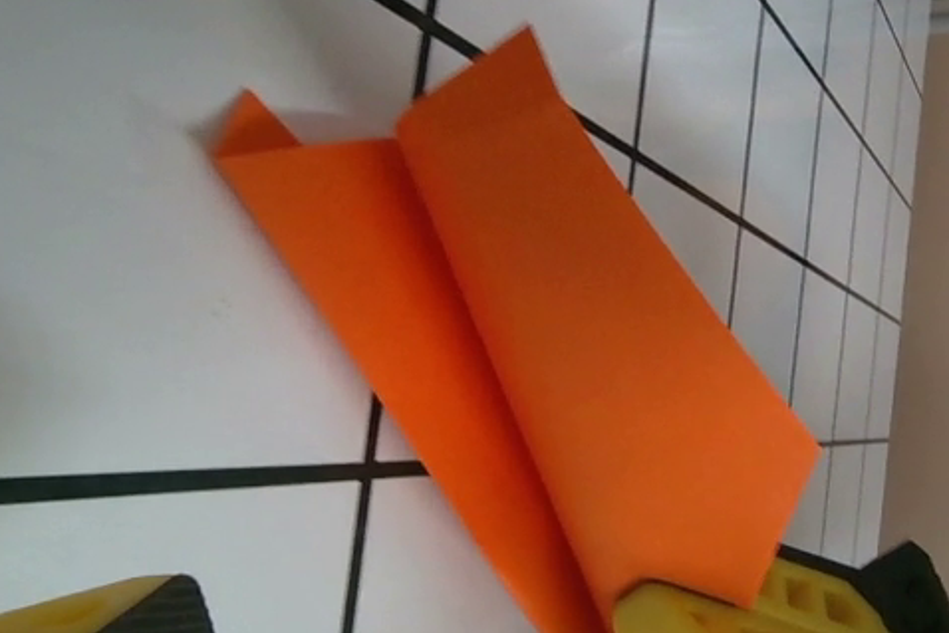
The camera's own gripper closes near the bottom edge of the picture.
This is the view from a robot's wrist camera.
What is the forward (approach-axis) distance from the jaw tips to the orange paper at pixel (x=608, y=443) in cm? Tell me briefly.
It's 6.6cm.
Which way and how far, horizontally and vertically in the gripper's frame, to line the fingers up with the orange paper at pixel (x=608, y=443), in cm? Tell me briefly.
You'd move 0.6cm to the right and 2.1cm down.
